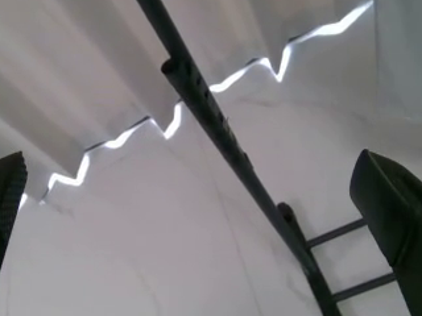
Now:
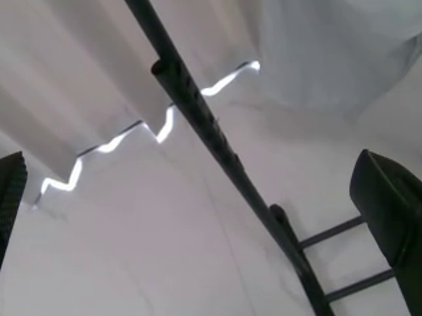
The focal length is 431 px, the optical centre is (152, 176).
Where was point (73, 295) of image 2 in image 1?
[79, 290]
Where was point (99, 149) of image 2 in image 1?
[106, 145]
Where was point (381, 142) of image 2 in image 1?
[389, 141]
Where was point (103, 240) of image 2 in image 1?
[109, 236]
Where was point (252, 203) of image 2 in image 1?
[260, 201]
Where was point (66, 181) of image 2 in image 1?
[74, 176]
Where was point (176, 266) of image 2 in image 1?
[182, 263]
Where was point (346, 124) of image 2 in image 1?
[355, 122]
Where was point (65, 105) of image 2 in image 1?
[72, 101]
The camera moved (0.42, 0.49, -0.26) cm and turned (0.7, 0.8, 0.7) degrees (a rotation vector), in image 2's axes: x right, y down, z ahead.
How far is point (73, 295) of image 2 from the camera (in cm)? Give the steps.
Same point in image 1: (79, 290)
Lens distortion: small
Corrected for the turn = (79, 290) rotated by (-0.7, -0.8, -0.7) degrees = (74, 297)
Shift in y = 297 - 295 = 2 px, too small to triangulate
Estimated depth ~ 131.3 cm
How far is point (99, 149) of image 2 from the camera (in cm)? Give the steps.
Same point in image 1: (106, 145)
Lens distortion: small
Corrected for the turn = (106, 145) rotated by (-0.7, -0.8, -0.7) degrees = (100, 151)
Shift in y = 151 - 149 = 2 px, too small to triangulate
Estimated depth ~ 159.1 cm
